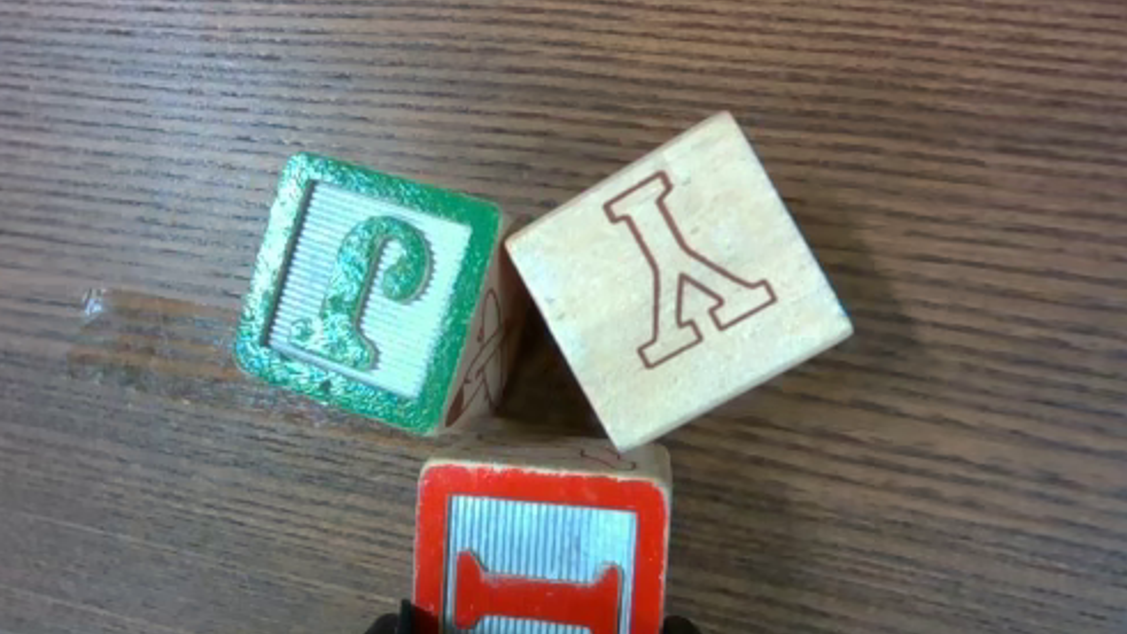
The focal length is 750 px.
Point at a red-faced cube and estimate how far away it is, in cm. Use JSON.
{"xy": [540, 511], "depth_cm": 9.0}
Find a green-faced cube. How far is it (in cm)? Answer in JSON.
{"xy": [384, 308], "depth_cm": 9.3}
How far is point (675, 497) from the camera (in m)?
0.116
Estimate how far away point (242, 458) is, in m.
0.129
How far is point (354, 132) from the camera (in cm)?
12.4
